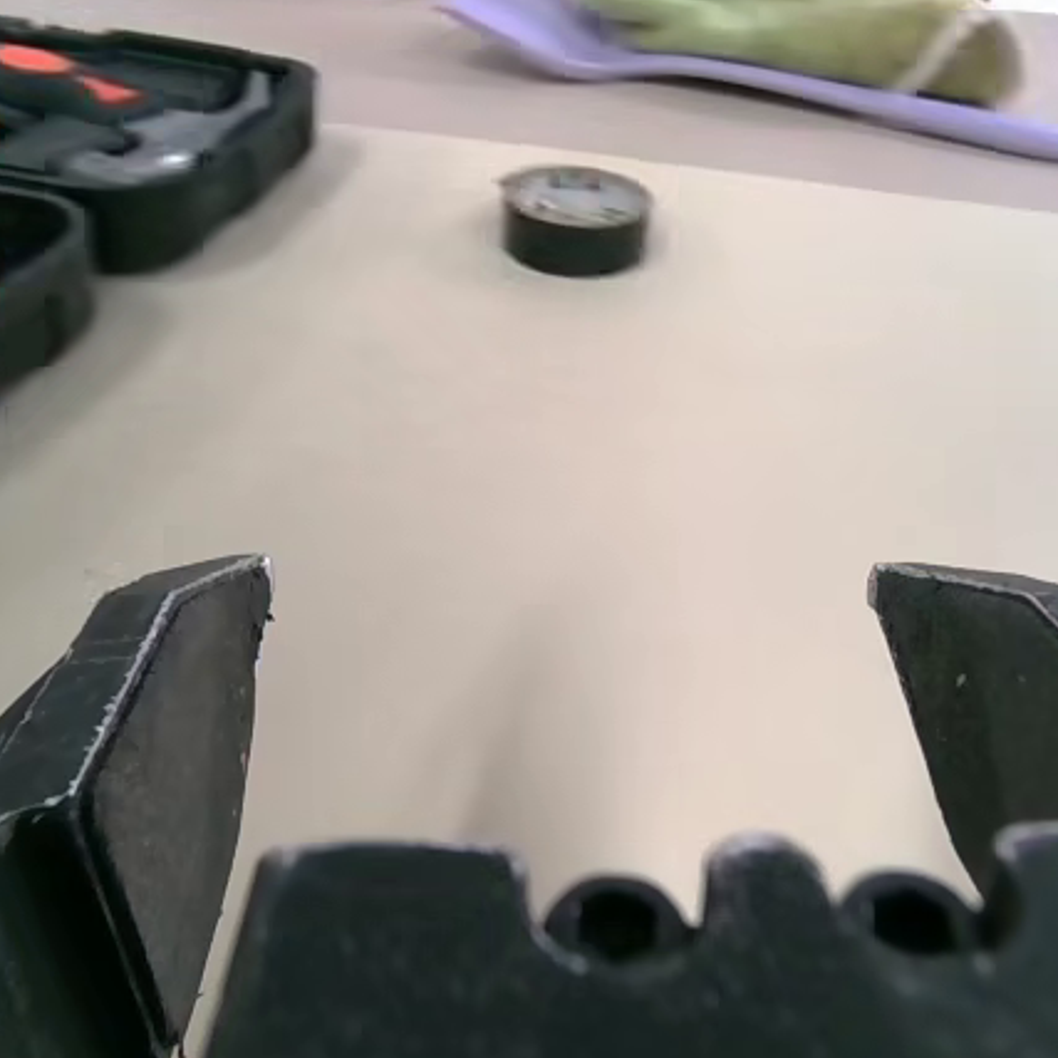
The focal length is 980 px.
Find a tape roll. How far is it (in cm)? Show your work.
Position in the image: (576, 221)
Edge pixels: (504, 221), (650, 221)
Span in pixels = 650 - 504 = 146 px
True span ≈ 4.7 cm
Distance = focal length * true span / span in pixels = 980 * 4.7 / 146 = 31.5 cm
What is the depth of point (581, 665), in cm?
18.1
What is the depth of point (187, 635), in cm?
7.7
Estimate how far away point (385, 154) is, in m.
0.382
